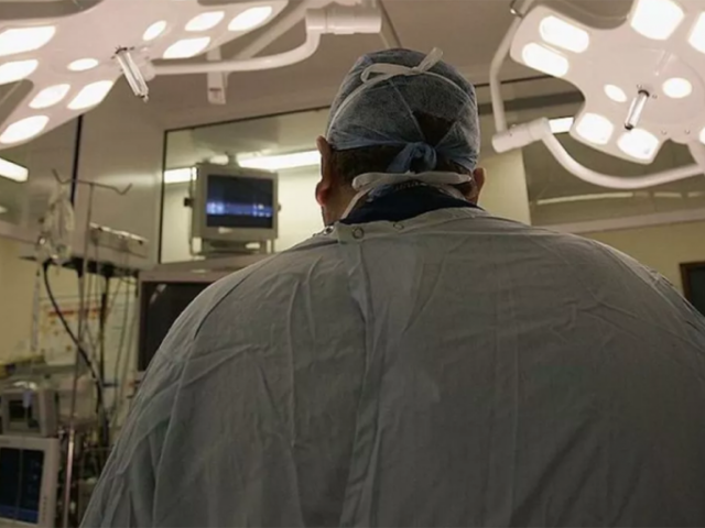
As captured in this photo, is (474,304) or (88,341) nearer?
(474,304)

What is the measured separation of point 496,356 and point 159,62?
1379 mm

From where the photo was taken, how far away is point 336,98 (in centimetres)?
87

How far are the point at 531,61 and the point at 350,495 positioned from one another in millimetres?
1210

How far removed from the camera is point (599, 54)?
1.32 metres

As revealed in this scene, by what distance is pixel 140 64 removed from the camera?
135cm

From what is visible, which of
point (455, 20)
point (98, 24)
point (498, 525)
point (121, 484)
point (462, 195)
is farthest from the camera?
point (455, 20)

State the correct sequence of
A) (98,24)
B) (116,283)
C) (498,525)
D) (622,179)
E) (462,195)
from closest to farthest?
(498,525) < (462,195) < (98,24) < (622,179) < (116,283)

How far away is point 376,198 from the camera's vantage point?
2.33ft

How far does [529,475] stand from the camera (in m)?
0.51

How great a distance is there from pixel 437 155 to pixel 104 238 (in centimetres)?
181

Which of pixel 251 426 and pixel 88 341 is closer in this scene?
pixel 251 426

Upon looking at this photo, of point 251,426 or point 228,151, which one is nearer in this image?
point 251,426

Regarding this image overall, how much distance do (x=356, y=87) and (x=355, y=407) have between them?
46 cm

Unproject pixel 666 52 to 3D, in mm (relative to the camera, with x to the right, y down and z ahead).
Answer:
(678, -457, 1249)

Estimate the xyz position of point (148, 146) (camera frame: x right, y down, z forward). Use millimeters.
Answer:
(-897, -518, 2715)

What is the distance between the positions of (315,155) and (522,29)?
1.26 m

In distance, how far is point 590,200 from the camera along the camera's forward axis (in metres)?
2.23

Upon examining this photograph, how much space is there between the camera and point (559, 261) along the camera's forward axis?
24.8 inches

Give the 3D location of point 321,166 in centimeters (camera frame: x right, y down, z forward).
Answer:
(-4, -13, 82)

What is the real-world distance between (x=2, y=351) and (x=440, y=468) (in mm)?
4095

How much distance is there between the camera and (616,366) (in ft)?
1.83

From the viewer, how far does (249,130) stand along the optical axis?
108 inches
